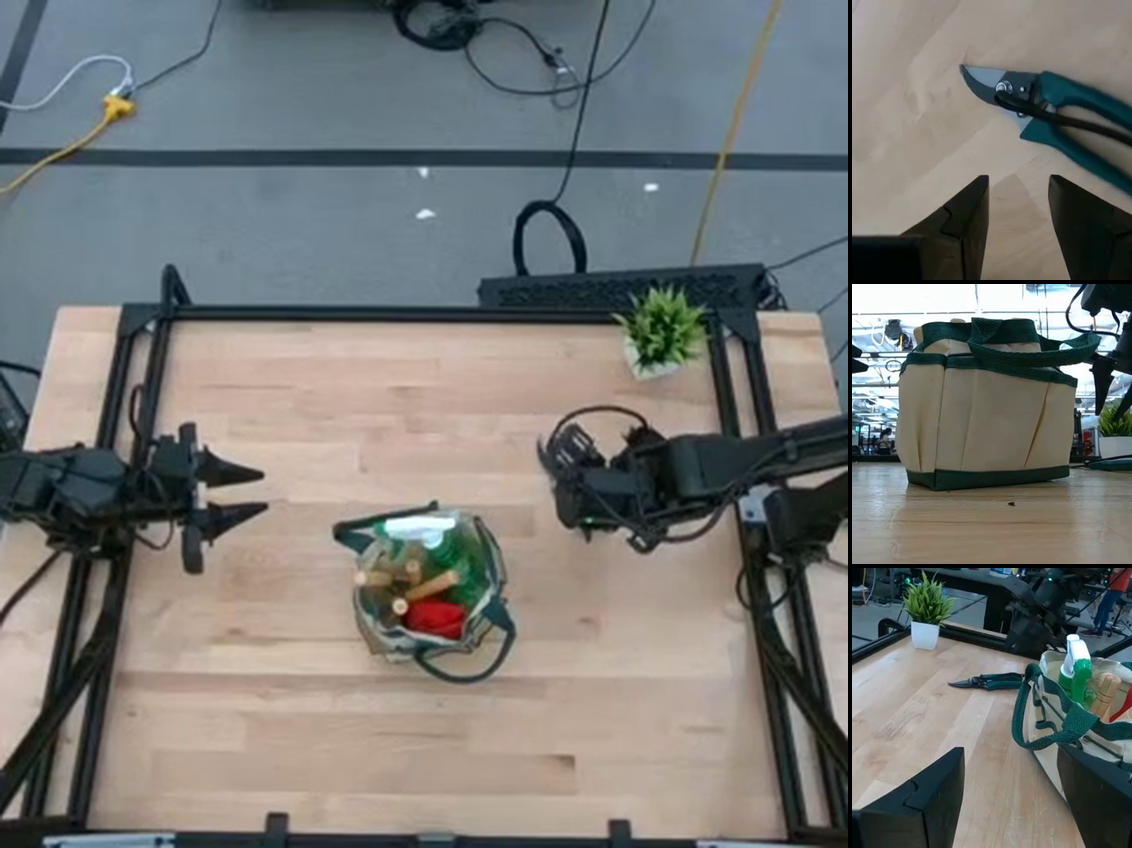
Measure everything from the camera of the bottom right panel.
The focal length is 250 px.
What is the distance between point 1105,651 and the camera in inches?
27.27

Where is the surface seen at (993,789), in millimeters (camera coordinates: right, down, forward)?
(1, 99, 307)

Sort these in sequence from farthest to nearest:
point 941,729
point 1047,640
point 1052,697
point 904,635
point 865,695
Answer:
1. point 904,635
2. point 1047,640
3. point 865,695
4. point 941,729
5. point 1052,697

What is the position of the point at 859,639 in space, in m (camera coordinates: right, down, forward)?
(-1.510, -0.774, 2.824)

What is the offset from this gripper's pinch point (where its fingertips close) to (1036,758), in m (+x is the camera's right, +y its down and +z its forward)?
(0.057, 0.054, 0.257)

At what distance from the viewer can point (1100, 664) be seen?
1.104ft

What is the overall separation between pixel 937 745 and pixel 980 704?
0.137m

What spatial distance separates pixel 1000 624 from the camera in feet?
3.483

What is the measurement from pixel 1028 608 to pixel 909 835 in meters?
0.428

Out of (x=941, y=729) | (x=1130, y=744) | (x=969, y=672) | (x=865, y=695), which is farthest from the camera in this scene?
(x=969, y=672)

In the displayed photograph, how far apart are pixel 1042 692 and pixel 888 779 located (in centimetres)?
20.3

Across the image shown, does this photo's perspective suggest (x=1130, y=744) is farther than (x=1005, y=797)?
No

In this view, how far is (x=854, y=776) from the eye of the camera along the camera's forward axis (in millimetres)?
286

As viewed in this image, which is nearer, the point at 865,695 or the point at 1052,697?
the point at 1052,697

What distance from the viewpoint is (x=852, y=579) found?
4.310 m

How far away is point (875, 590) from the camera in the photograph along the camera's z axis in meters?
4.404

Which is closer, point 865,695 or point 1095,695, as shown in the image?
point 1095,695

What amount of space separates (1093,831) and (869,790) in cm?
26.2

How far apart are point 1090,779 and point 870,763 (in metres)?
0.293

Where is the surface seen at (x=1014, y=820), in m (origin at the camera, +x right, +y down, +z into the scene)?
(0.024, 0.124, 0.275)

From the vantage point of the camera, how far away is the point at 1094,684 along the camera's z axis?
29.9cm

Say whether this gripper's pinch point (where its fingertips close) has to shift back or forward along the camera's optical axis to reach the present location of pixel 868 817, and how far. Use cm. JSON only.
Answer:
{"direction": "back", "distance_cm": 7.3}

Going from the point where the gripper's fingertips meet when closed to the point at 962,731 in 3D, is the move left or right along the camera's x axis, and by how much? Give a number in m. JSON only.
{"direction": "left", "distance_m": 0.054}

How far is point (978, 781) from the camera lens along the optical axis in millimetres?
312

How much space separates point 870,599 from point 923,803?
4.964m

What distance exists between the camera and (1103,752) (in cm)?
22.6

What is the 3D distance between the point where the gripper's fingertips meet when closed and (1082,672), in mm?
143
